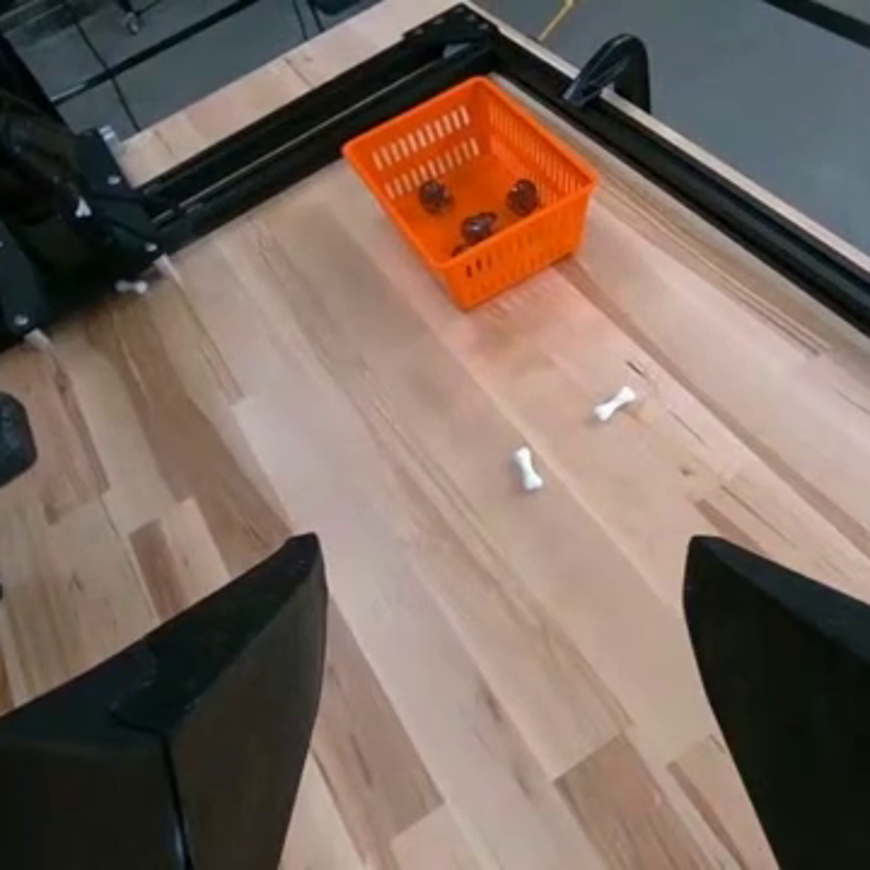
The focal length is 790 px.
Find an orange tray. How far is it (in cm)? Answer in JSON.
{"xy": [465, 141], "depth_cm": 56.5}
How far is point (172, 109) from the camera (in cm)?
234.5
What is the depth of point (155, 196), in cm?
61.5
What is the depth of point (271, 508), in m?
0.453
